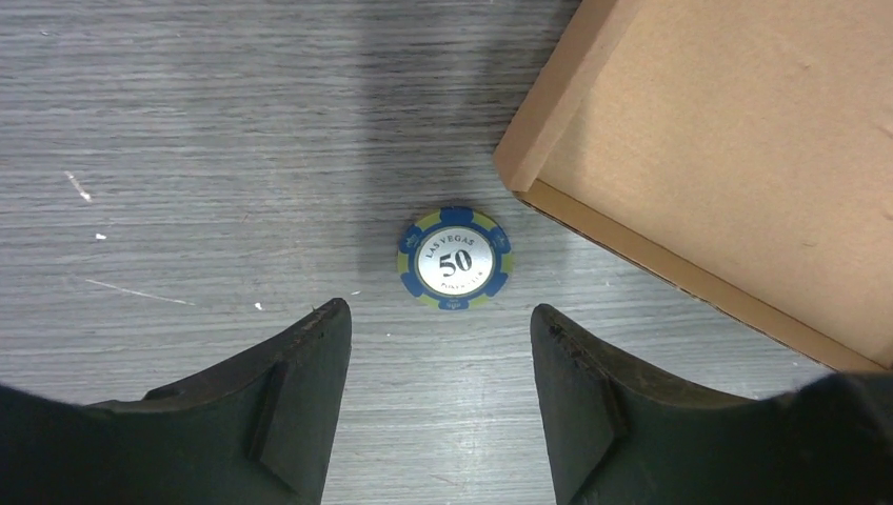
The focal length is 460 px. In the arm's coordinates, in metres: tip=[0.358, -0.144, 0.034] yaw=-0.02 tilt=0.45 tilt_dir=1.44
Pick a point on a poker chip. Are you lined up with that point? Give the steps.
Poker chip: pixel (454, 251)
Where the gripper would land: (436, 289)
Error right in the image ≈ 0.006 m
Error up in the image ≈ 0.014 m
Image right, in the arm's axes = (cos(yaw), sin(yaw)) = (cos(-0.02), sin(-0.02)) = (1.000, -0.020)
Image up, in the arm's axes = (-sin(yaw), cos(yaw)) = (0.020, 1.000)
Move = error right × image right + error up × image up = 0.006 × (1.000, -0.020) + 0.014 × (0.020, 1.000) = (0.006, 0.014) m
Target = tip + move = (0.358, -0.144) + (0.006, 0.014) = (0.364, -0.130) m
Distance to move = √(0.006² + 0.014²) = 0.015 m
Lined up (within 0.02 m)? 0.015 < 0.02, so yes
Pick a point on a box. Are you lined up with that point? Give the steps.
Box: pixel (696, 142)
Where the gripper would land: (436, 289)
Error right in the image ≈ 0.083 m
Error up in the image ≈ 0.051 m
Image right, in the arm's axes = (cos(yaw), sin(yaw)) = (cos(-0.02), sin(-0.02)) = (1.000, -0.020)
Image up, in the arm's axes = (-sin(yaw), cos(yaw)) = (0.020, 1.000)
Move = error right × image right + error up × image up = 0.083 × (1.000, -0.020) + 0.051 × (0.020, 1.000) = (0.084, 0.049) m
Target = tip + move = (0.358, -0.144) + (0.084, 0.049) = (0.442, -0.095) m
Distance to move = √(0.084² + 0.049²) = 0.097 m
Lined up (within 0.02 m)? 0.097 ≥ 0.02, so no
